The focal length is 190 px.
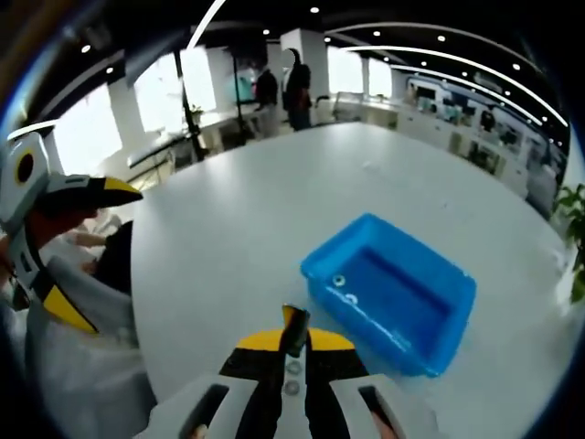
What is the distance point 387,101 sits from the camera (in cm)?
336.0

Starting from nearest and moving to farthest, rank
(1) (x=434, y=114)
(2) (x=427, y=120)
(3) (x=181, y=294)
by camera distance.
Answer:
1. (3) (x=181, y=294)
2. (2) (x=427, y=120)
3. (1) (x=434, y=114)

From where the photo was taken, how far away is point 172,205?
1.354 feet

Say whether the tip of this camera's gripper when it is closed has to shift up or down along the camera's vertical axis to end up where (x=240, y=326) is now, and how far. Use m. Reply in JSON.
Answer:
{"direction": "down", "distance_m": 0.045}

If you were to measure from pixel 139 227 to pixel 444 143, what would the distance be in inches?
106.40

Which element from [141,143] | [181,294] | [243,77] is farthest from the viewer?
[141,143]

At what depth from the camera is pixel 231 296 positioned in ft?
0.74

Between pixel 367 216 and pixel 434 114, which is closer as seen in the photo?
pixel 367 216

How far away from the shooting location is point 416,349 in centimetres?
15.0

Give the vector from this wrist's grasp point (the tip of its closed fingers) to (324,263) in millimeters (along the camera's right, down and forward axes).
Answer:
(29, -27, 85)

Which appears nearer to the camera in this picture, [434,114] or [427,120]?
[427,120]

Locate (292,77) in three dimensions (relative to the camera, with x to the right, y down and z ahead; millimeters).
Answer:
(-31, -1653, 1567)

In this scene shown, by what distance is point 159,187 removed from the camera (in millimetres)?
512

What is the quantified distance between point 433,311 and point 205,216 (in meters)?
0.42

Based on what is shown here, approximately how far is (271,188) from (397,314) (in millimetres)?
342

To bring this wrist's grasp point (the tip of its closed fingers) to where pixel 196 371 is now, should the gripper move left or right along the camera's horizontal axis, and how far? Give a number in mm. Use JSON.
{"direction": "left", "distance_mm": 113}

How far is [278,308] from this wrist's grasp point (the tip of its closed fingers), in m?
0.09

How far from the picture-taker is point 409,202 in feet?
1.14

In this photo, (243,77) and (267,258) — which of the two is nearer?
(267,258)

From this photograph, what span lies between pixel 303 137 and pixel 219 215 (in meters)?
0.54

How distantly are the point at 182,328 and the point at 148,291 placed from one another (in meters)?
0.10

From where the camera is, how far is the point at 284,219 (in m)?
0.33

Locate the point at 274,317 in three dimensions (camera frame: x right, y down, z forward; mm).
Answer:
(-23, 96, 203)

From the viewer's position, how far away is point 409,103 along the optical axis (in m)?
3.42

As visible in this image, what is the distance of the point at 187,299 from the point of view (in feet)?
0.73

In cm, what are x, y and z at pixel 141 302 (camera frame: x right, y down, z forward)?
(-23.7, 10.7, 21.3)

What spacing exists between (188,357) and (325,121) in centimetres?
332.3
